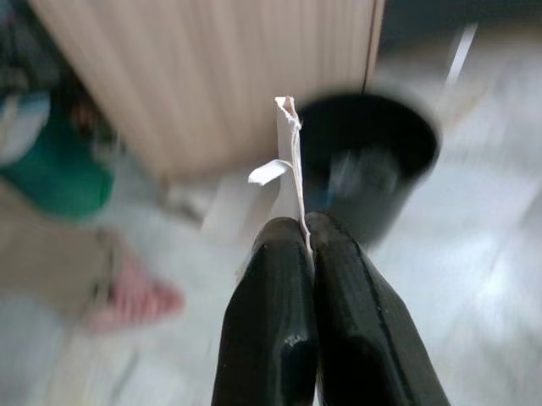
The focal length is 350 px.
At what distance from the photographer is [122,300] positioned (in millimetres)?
735

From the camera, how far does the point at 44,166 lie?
2.697 ft

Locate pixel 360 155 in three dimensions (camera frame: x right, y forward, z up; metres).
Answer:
(0.221, 0.848, 0.113)

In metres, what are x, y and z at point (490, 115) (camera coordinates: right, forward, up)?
(0.652, 1.006, 0.254)

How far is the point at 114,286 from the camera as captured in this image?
0.722m

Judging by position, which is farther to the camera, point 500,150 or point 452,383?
point 500,150

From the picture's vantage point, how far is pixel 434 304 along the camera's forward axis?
28.00 inches

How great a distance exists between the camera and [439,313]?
700 mm

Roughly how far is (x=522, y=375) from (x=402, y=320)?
0.776m

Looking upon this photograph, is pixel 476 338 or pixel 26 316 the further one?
pixel 26 316

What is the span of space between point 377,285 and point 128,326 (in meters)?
0.828

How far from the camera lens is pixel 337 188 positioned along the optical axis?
84.5cm

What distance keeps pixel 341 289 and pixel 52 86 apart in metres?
1.116

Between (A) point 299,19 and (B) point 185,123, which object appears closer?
(A) point 299,19

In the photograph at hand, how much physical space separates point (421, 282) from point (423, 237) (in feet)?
0.403

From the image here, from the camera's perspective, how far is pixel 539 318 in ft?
2.265

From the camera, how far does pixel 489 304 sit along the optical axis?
707 millimetres

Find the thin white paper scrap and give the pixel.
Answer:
[290, 161]
